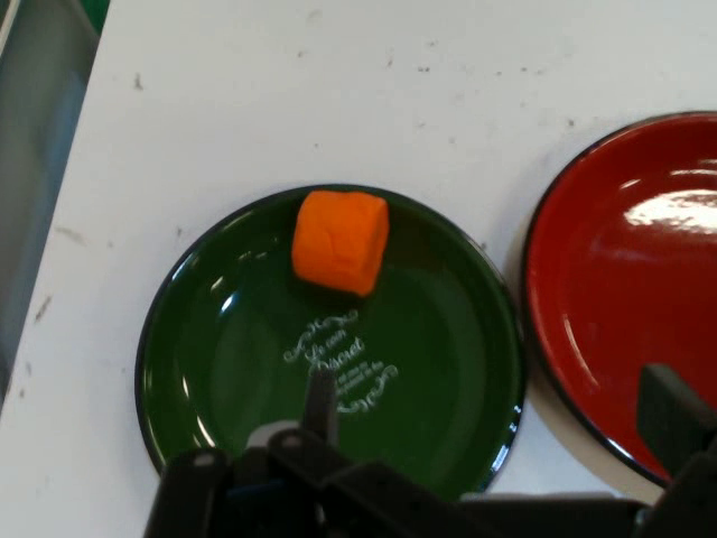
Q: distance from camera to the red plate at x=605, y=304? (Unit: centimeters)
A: Somewhere near 41.5 centimeters.
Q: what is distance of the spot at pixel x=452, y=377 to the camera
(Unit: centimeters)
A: It's about 40.5 centimeters away.
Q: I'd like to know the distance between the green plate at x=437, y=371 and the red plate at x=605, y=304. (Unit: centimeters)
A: It comes to 11.1 centimeters.
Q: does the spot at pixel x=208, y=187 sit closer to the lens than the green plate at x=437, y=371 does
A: no
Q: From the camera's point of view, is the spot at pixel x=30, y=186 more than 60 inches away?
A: no
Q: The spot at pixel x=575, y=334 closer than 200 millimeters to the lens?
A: no
